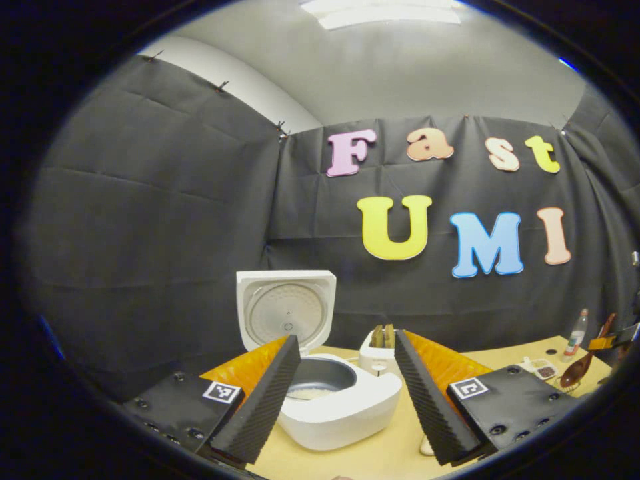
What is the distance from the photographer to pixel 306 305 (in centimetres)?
52.0

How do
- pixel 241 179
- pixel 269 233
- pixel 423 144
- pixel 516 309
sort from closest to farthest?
pixel 516 309 → pixel 423 144 → pixel 241 179 → pixel 269 233

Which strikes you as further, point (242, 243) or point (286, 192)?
point (286, 192)

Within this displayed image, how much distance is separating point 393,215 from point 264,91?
2.371 m

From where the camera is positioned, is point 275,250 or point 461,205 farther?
point 275,250

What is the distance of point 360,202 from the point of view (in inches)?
39.32

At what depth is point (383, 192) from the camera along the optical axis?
0.972 metres

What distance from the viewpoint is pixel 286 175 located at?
1.279 meters

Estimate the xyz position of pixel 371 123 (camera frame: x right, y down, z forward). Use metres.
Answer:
(0.293, -0.823, 1.102)

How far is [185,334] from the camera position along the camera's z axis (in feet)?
2.292

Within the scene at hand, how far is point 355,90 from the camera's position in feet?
6.756

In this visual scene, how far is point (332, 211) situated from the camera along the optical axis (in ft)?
3.515

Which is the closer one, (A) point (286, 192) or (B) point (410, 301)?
(B) point (410, 301)

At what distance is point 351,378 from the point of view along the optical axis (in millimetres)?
410

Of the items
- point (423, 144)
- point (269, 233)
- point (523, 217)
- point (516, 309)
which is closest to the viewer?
point (516, 309)

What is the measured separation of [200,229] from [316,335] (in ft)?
2.323

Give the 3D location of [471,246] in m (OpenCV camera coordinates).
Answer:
(0.645, 0.028, 0.743)

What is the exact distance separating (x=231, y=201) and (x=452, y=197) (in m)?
1.074

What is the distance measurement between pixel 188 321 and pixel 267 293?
582 mm

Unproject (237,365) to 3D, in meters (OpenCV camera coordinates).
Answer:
(-0.049, 0.080, 0.096)

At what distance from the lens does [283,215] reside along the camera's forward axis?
3.949ft

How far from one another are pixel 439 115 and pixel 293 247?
124.0 cm

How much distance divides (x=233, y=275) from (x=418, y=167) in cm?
110.0
